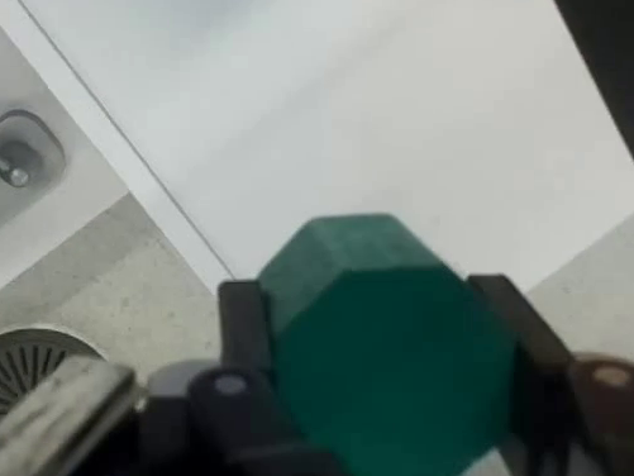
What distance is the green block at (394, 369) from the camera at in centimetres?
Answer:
15.0 centimetres
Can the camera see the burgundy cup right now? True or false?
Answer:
false
